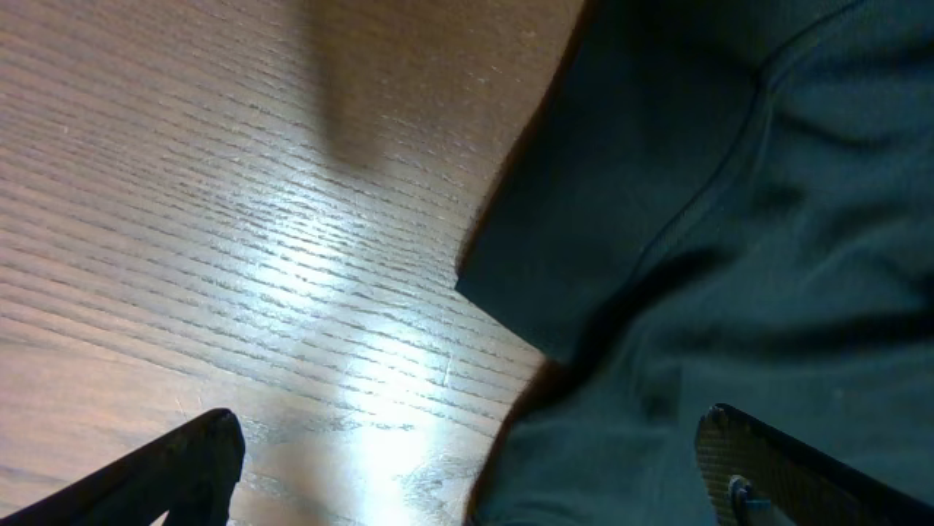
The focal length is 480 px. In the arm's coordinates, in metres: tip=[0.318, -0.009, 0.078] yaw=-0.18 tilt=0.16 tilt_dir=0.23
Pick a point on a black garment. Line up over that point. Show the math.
Black garment: at (702, 256)
Spot straight below the gripper: (434, 261)
Error right in the picture ≈ 0.107 m
Error up in the picture ≈ -0.002 m
Picture right, in the arm's axes = (cos(yaw), sin(yaw)) = (cos(-0.18), sin(-0.18)) = (0.984, -0.179)
Picture up, in the arm's axes = (-sin(yaw), cos(yaw)) = (0.179, 0.984)
Move = error right * picture right + error up * picture up = 0.107 * (0.984, -0.179) + (-0.002) * (0.179, 0.984) = (0.105, -0.021) m
New position = tip + move = (0.318, -0.009) + (0.105, -0.021) = (0.423, -0.030) m
Length of the move = sqrt(0.105^2 + (-0.021)^2) = 0.107 m
Lined up to begin with (within 0.02 m)? 0.107 >= 0.02, so no
